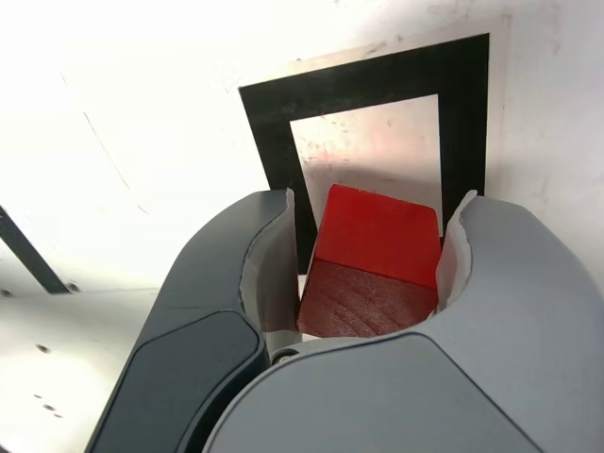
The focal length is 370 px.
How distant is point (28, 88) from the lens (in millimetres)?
172

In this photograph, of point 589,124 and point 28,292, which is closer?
point 589,124

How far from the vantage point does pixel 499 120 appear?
0.15 m

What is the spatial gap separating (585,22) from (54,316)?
35.5cm

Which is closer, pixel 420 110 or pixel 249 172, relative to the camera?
pixel 420 110

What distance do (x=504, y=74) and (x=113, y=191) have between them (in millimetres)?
192

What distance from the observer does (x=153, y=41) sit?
0.493ft

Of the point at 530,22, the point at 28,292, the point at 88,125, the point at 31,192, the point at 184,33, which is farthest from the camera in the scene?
the point at 28,292

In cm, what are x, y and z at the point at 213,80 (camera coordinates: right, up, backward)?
(-3.6, 6.2, -15.6)

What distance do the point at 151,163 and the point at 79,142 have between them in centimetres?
3.8

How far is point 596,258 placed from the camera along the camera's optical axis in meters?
0.17

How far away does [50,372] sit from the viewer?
33.6 cm

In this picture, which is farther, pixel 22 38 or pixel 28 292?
pixel 28 292

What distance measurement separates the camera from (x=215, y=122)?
16.6cm

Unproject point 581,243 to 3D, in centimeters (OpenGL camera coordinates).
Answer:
(13.2, -0.8, -17.1)

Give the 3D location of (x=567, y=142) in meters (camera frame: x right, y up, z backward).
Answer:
(0.108, 0.034, -0.146)

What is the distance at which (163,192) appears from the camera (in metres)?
0.19

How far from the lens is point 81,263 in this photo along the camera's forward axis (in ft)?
0.79

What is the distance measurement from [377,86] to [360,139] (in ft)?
0.07

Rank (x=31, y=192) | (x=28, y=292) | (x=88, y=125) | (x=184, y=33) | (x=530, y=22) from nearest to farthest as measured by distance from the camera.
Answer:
(x=530, y=22), (x=184, y=33), (x=88, y=125), (x=31, y=192), (x=28, y=292)

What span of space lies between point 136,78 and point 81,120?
0.132 feet

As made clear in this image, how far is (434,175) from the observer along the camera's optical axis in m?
0.16

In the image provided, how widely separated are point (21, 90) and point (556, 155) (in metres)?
0.24
